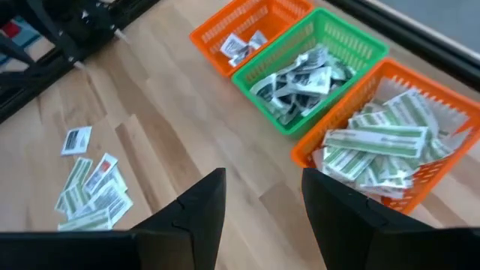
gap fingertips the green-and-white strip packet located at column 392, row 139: 17.9 cm
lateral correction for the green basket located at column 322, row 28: Right by 9.6 cm
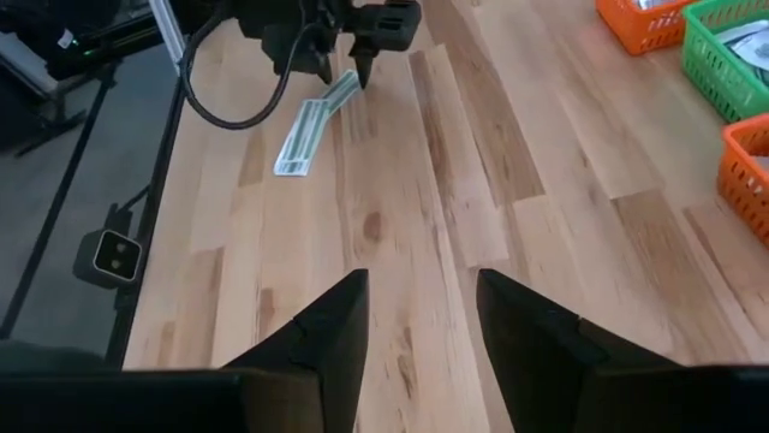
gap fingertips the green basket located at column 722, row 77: 33.1 cm
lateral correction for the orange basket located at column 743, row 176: Right by 22.2 cm
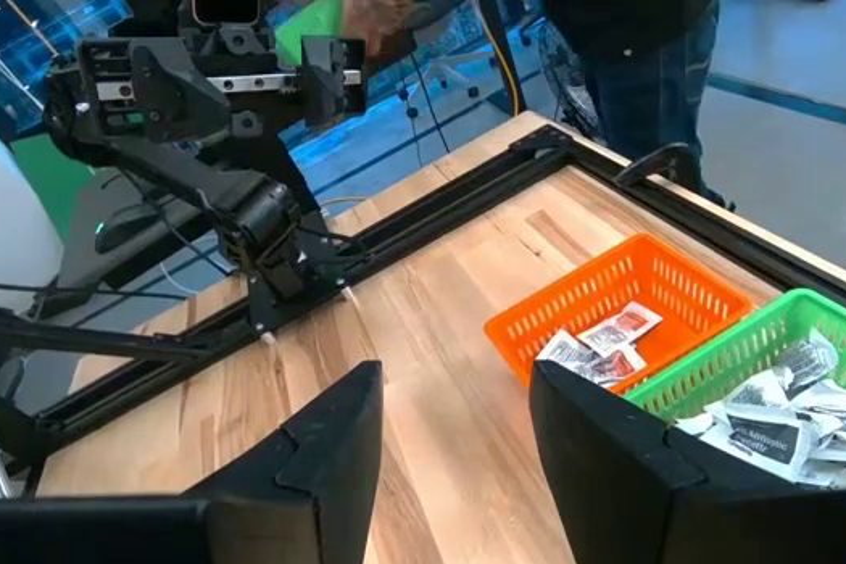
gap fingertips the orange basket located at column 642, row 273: 36.5 cm
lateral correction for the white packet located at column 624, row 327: Right by 15.7 cm
